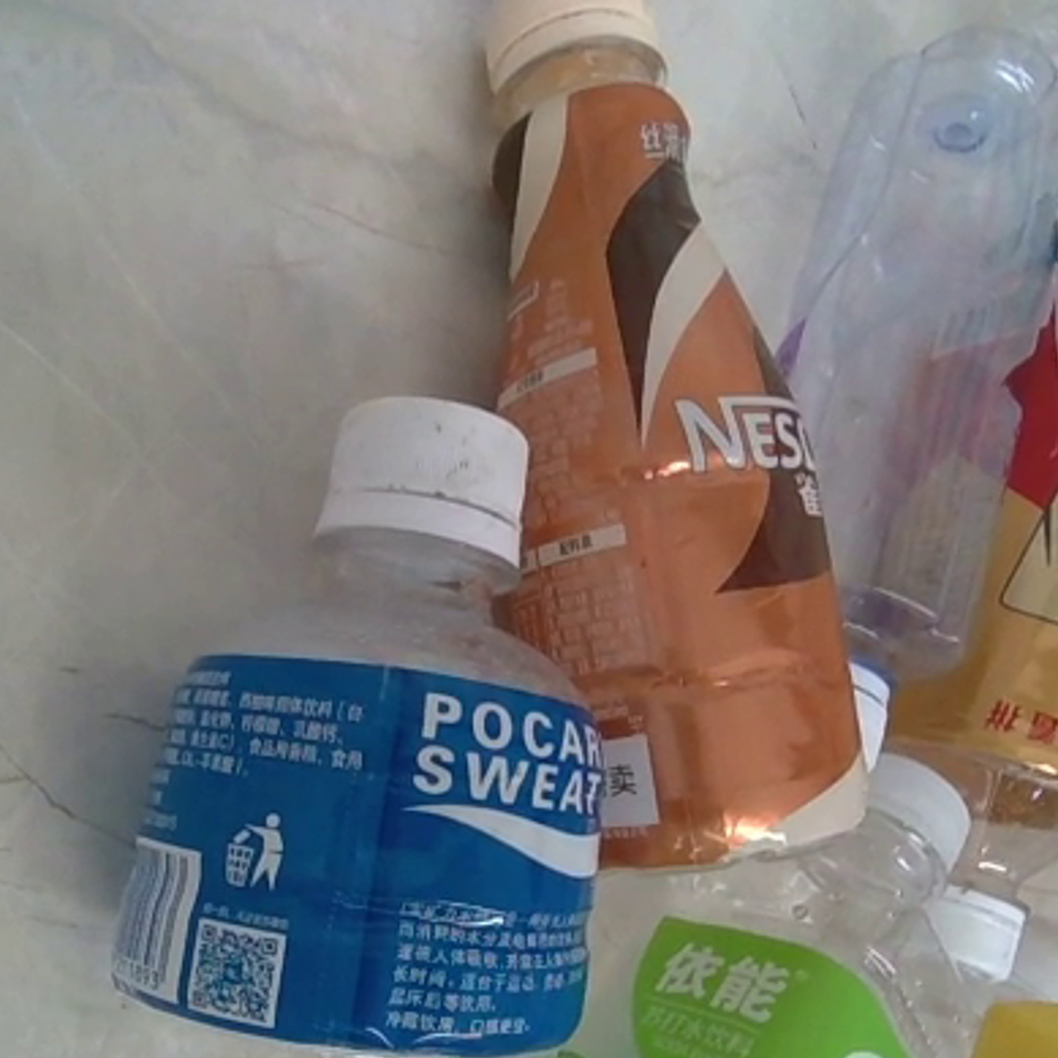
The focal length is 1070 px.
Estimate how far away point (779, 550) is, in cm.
17.2
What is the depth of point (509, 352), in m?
0.194
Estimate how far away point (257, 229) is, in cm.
18.3
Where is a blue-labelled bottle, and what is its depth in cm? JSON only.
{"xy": [349, 953], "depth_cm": 12.8}
